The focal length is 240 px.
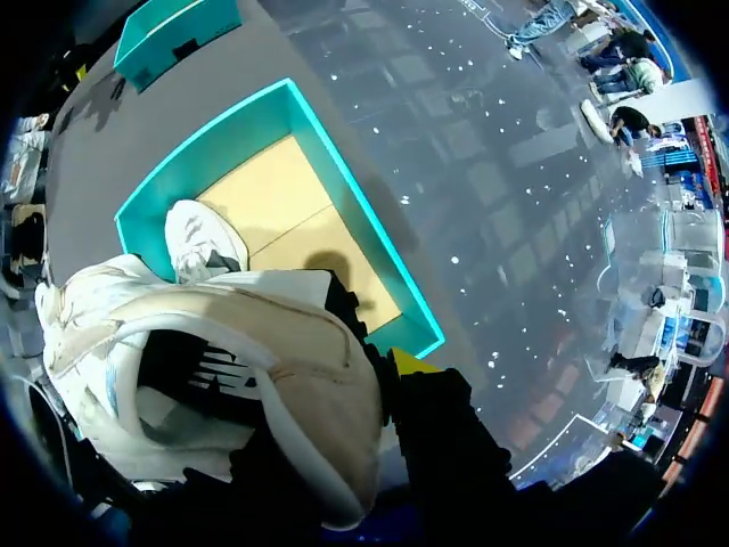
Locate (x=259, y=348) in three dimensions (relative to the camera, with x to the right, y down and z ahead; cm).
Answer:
(-3.4, 2.7, 6.6)

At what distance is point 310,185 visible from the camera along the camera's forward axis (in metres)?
0.359

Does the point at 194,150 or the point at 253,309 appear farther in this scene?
the point at 194,150

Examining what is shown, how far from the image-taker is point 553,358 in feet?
1.655

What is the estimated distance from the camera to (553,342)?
497mm

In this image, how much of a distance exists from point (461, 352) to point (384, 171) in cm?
37.5

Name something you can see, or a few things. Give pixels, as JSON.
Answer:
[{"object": "shoe", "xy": [229, 364]}]

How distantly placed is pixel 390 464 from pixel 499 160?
0.743m

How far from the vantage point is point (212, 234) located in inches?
11.44

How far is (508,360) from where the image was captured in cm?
46.7

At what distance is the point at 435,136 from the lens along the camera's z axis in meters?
0.398

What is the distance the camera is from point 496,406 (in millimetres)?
475

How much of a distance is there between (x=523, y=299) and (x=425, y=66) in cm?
55.7

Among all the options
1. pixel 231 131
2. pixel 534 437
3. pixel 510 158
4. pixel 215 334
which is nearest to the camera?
pixel 215 334

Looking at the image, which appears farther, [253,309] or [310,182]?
[310,182]

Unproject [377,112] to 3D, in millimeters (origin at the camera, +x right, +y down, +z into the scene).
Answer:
(14, -272, 377)

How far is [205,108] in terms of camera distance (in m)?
0.316

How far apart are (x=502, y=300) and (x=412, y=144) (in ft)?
1.176
